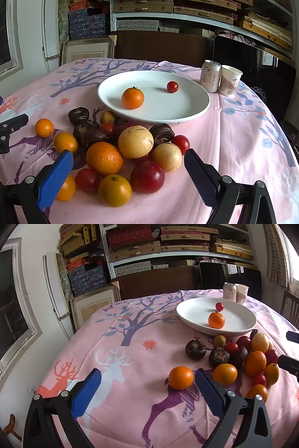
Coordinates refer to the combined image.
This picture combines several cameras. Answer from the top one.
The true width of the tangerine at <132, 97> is 4 cm.
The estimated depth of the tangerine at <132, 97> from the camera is 26 cm.
